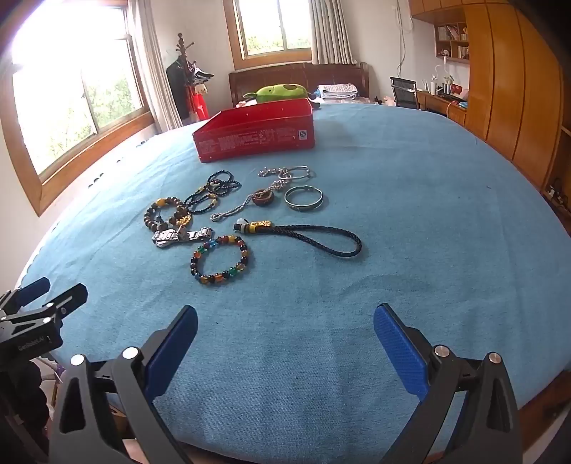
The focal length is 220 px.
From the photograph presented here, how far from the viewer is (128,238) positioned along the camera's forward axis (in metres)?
0.28

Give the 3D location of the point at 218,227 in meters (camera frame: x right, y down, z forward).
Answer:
(-0.083, -0.021, 0.263)

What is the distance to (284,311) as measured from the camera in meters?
0.17

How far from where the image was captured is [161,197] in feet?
1.11

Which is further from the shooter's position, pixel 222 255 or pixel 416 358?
pixel 222 255

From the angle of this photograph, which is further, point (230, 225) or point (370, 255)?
point (230, 225)

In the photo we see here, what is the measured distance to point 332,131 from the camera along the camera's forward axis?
458 mm

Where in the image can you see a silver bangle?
(303,198)

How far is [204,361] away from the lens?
148mm

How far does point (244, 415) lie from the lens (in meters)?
0.12

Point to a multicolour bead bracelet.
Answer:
(220,257)

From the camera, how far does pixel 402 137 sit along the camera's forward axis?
41.7 centimetres

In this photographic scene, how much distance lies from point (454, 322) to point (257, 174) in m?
0.33

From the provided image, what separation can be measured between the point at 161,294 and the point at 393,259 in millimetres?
238

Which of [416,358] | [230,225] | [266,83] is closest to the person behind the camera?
[416,358]

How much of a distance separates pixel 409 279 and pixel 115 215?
48.0cm

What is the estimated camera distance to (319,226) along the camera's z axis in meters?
0.24

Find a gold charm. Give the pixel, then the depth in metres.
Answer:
(263, 224), 0.246 metres

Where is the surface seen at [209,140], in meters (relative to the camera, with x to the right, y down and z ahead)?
(-0.152, -0.207, 0.388)

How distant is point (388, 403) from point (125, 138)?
84.10 inches

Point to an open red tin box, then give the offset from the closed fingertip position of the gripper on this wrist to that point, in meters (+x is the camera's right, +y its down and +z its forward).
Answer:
[255, 137], offset (-0.058, -0.240, 0.255)
